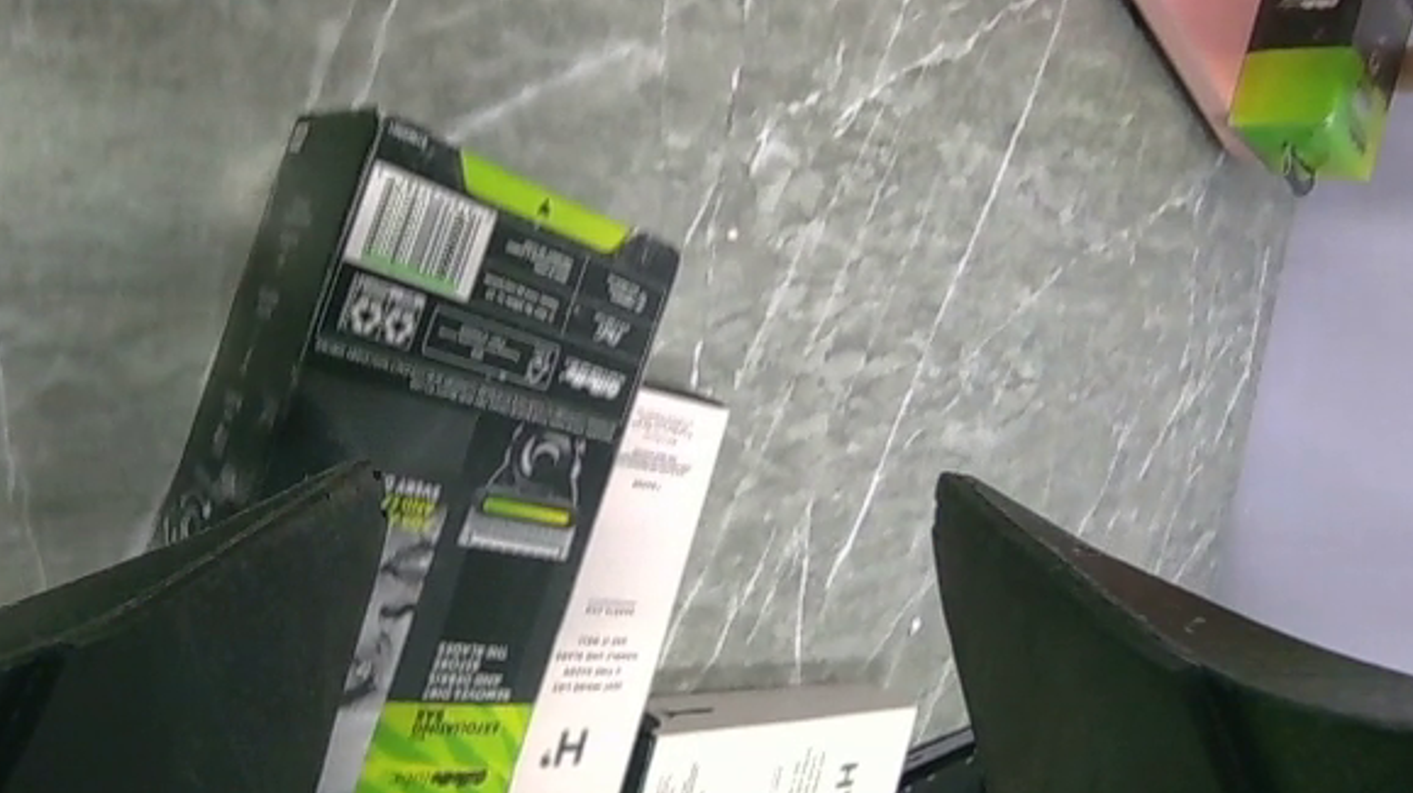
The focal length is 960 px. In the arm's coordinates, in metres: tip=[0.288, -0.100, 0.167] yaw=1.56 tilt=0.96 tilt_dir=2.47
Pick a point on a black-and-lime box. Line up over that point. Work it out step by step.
Black-and-lime box: pixel (440, 323)
Going straight down, the gripper lands at: (386, 393)
Error right in the image ≈ 0.014 m
Error up in the image ≈ 0.015 m
Image right, in the arm's axes = (cos(yaw), sin(yaw)) = (cos(1.56), sin(1.56)) = (0.011, 1.000)
Image up, in the arm's axes = (-sin(yaw), cos(yaw)) = (-1.000, 0.011)
Move = error right × image right + error up × image up = 0.014 × (0.011, 1.000) + 0.015 × (-1.000, 0.011) = (-0.015, 0.014) m
Goal = tip + move = (0.288, -0.100) + (-0.015, 0.014) = (0.273, -0.086) m
Distance to move = √((-0.015)² + 0.014²) = 0.021 m
Lined up before moving (within 0.02 m)? 0.021 ≥ 0.02, so no
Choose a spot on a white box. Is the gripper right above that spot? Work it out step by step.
White box: pixel (755, 772)
Going straight down, the gripper lands at: (386, 393)
Error right in the image ≈ 0.154 m
Error up in the image ≈ -0.174 m
Image right, in the arm's axes = (cos(yaw), sin(yaw)) = (cos(1.56), sin(1.56)) = (0.011, 1.000)
Image up, in the arm's axes = (-sin(yaw), cos(yaw)) = (-1.000, 0.011)
Move = error right × image right + error up × image up = 0.154 × (0.011, 1.000) + (-0.174) × (-1.000, 0.011) = (0.176, 0.152) m
Goal = tip + move = (0.288, -0.100) + (0.176, 0.152) = (0.464, 0.052) m
Distance to move = √(0.176² + 0.152²) = 0.233 m
Lined up (within 0.02 m)? 0.233 ≥ 0.02, so no
